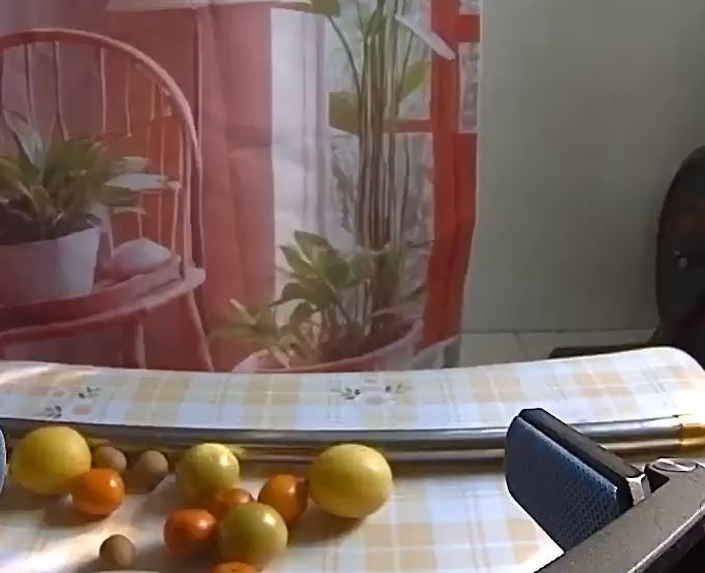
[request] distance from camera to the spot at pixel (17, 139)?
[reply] The camera is 81.2 cm from the spot at pixel (17, 139).
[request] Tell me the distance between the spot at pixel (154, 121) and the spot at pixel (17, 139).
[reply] Estimated: 17.3 cm.
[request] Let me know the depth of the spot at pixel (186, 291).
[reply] Its depth is about 102.8 cm.
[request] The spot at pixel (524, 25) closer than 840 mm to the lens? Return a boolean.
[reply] False
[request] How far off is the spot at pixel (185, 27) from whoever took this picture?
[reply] It's roughly 88.6 cm from the lens.
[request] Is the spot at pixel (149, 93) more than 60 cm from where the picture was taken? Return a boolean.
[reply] True
